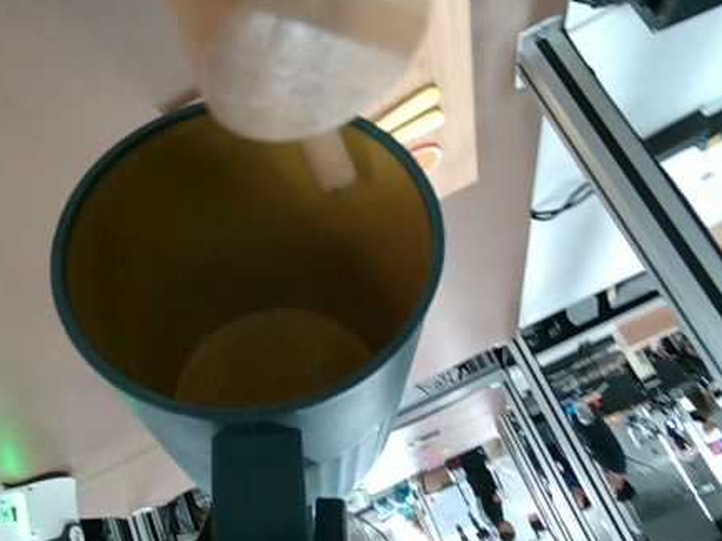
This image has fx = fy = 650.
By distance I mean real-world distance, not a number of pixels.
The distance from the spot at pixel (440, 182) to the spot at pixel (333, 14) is 63 centimeters.
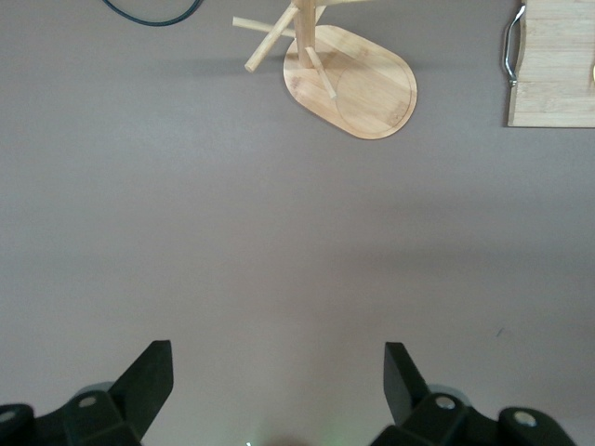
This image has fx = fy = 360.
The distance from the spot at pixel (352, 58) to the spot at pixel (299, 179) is 21 centimeters.
